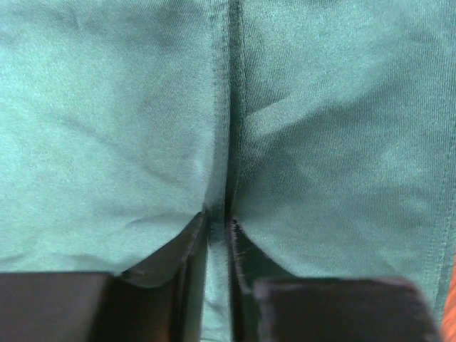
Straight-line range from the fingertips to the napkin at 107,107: 78 millimeters.
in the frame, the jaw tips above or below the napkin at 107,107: Below.
